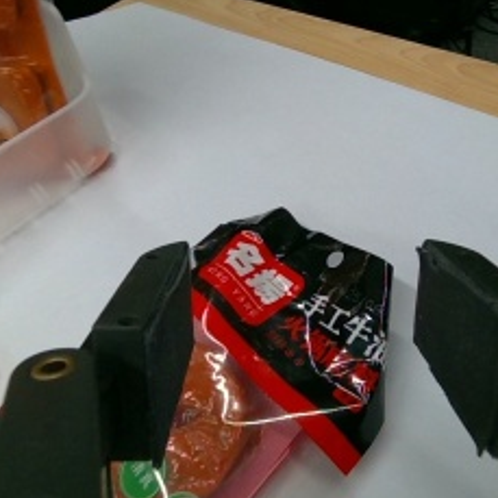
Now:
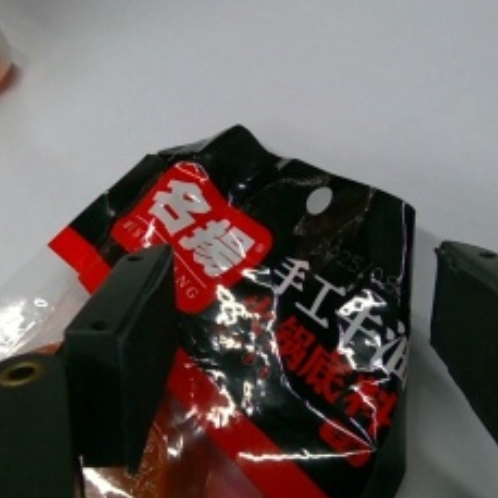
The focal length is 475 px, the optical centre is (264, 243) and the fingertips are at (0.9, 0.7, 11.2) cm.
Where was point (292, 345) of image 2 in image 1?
[316, 346]
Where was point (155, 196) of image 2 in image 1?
[228, 252]
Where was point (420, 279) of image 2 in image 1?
[396, 307]
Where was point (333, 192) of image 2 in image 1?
[344, 254]
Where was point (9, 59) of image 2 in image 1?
[109, 149]
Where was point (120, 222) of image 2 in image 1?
[205, 268]
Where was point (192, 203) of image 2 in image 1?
[252, 257]
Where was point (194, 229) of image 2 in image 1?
[254, 274]
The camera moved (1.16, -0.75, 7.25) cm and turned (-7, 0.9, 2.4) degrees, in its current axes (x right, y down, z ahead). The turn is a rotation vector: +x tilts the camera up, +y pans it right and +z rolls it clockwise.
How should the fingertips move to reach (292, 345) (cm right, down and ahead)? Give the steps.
In image 1: (316, 346)
Lens distortion: small
Corrected for the turn = (316, 346) rotated by (7, -0.9, -2.4) degrees = (311, 284)
Parallax in y = 284 - 345 = -61 px
Pixels from centre = 284 - 243 = 41 px
Depth = (focal length * move down - pixels from centre * move ahead) / parallax = (475 * (-0.75) - 41 * 7.25) / (-61) = (-356.25 - 297.25) / (-61) = -653.5 / (-61) = 10.7 cm
Right of the camera = (x - centre x) * depth / focal length = (292 - 264) * 10.7 / 475 = 0.6 cm
Down from the camera = (y - centre y) * depth / focal length = (345 - 243) * 10.7 / 475 = 2.3 cm
From the fingertips = (right, down, depth) - fingertips = (0.6, 2.3, 10.7) - (0.9, 0.7, 11.2) = (-0.3, 1.6, -0.5) cm
Would closing now pinch that exact spot? maybe
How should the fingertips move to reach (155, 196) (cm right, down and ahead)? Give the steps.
In image 1: (228, 252)
Lens distortion: small
Corrected for the turn = (228, 252) rotated by (7, -0.9, -2.4) degrees = (219, 195)
Parallax in x = 219 - 155 = 64 px
Pixels from centre = 219 - 264 = -45 px
Depth = (focal length * move right - pixels from centre * move ahead) / parallax = (475 * 1.16 - (-45) * 7.25) / 64 = (551 - (-326.25)) / 64 = 877.25 / 64 = 13.7 cm
Right of the camera = (x - centre x) * depth / focal length = (155 - 264) * 13.7 / 475 = -3.1 cm
Down from the camera = (y - centre y) * depth / focal length = (196 - 243) * 13.7 / 475 = -1.4 cm
From the fingertips = (right, down, depth) - fingertips = (-3.1, -1.4, 13.7) - (0.9, 0.7, 11.2) = (-4.0, -2.1, 2.5) cm
Would closing now pinch that exact spot? no
